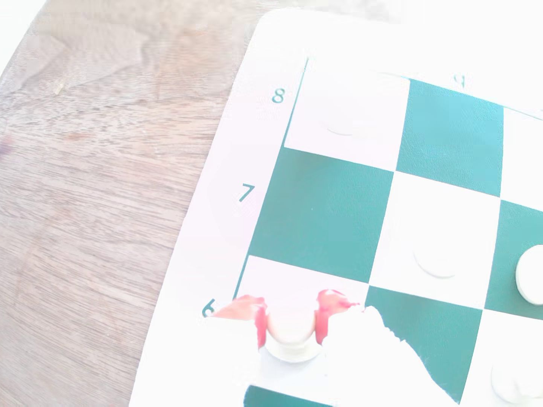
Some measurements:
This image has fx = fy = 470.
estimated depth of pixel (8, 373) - 13.3 cm
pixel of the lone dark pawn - Not in view
